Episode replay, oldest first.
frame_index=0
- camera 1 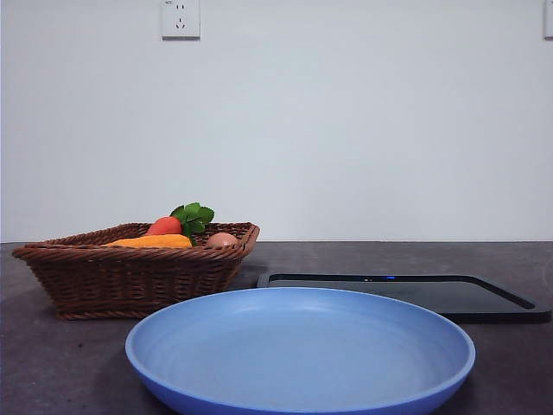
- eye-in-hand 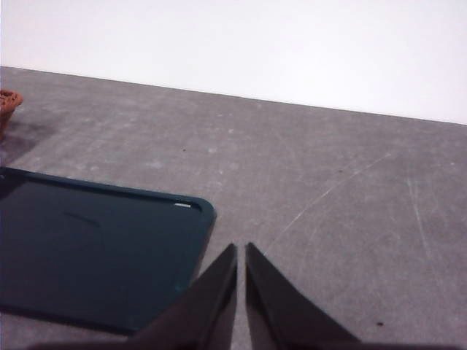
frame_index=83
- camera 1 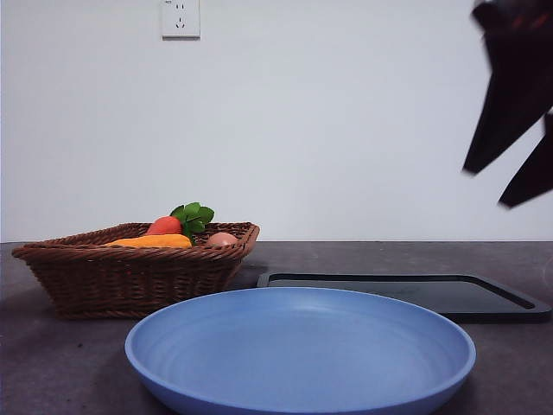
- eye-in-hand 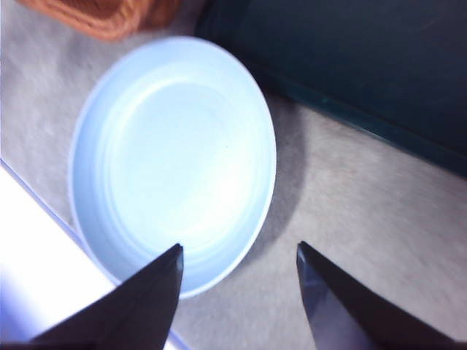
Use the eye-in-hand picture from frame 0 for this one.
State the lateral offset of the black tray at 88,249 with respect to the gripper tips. Left: 13.3cm
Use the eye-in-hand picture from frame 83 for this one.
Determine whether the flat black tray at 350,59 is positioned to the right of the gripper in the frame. Yep
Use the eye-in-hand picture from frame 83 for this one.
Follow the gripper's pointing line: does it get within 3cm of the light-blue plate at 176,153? Nope
